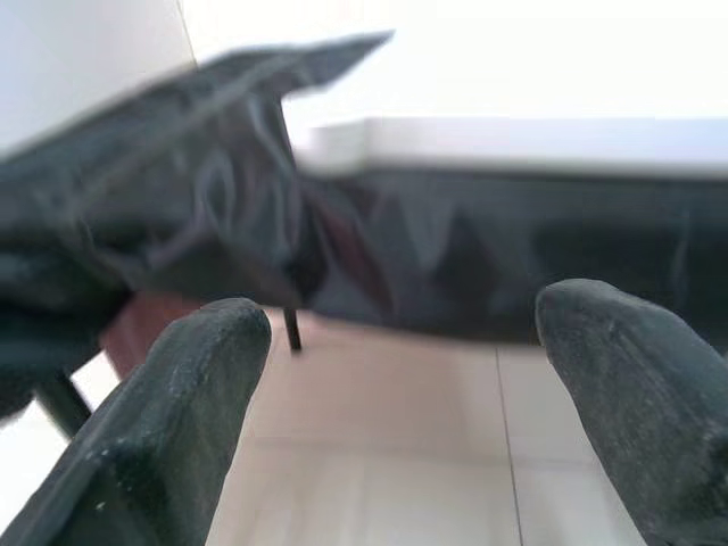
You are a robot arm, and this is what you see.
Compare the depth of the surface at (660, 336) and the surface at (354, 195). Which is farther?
The surface at (354, 195)
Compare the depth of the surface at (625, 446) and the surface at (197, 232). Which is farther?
The surface at (197, 232)
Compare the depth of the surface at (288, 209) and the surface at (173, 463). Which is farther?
The surface at (288, 209)
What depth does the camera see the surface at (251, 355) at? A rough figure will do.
Around 9 centimetres
